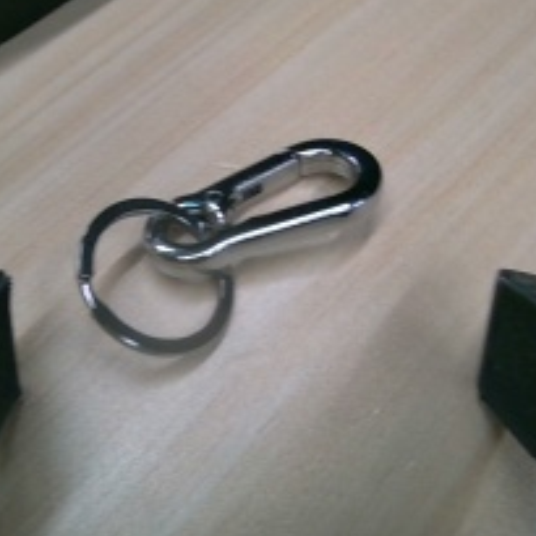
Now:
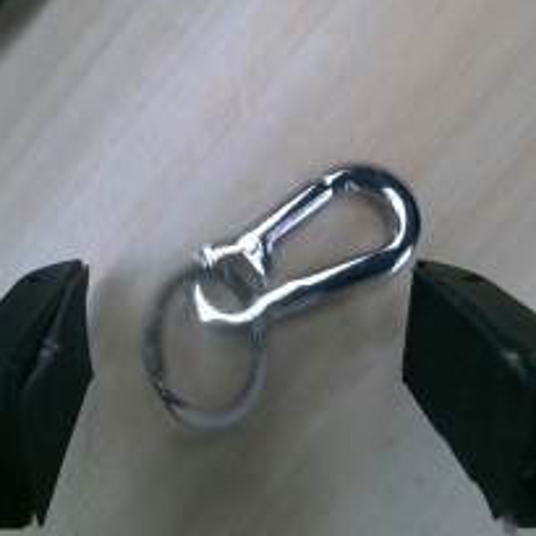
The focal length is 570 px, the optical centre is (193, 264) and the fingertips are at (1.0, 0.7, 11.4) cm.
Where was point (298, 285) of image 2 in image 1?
[257, 229]
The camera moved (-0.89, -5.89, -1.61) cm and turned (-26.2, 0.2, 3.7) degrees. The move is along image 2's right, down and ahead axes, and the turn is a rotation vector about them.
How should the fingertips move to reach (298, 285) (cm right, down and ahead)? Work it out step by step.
In image 1: (257, 229)
Lens distortion: small
Corrected for the turn = (257, 229) rotated by (26.2, -0.2, -3.7) degrees = (252, -66)
Parallax in y = -66 − 285 = -351 px
Pixels from centre = -66 − 264 = -330 px
Depth = (focal length × move down − pixels from centre × move ahead) / parallax = (570 × (-5.89) − (-330) × (-1.61)) / (-351) = (-3357.3 − 531.3) / (-351) = -3888.6 / (-351) = 11.1 cm
Right of the camera = (x − centre x) × depth / focal length = (298 − 193) × 11.1 / 570 = 2.0 cm
Down from the camera = (y − centre y) × depth / focal length = (285 − 264) × 11.1 / 570 = 0.4 cm
Offset = (right, down, depth) − fingertips = (2.0, 0.4, 11.1) − (1.0, 0.7, 11.4) = (1.0, -0.3, -0.3) cm
Between the fingers? yes
